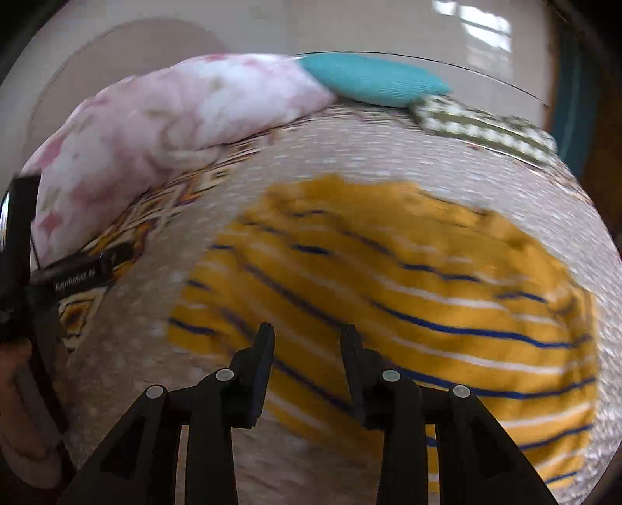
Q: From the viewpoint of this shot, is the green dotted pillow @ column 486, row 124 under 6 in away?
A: no
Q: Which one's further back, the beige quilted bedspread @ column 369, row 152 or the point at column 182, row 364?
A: Looks like the beige quilted bedspread @ column 369, row 152.
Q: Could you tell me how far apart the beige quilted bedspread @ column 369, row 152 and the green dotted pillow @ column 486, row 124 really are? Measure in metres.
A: Straight line: 0.352 m.
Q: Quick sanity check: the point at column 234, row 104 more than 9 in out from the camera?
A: yes
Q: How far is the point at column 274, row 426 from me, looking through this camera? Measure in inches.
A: 5.3 in or so.
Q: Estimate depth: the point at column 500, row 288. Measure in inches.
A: 5.6 in from the camera.
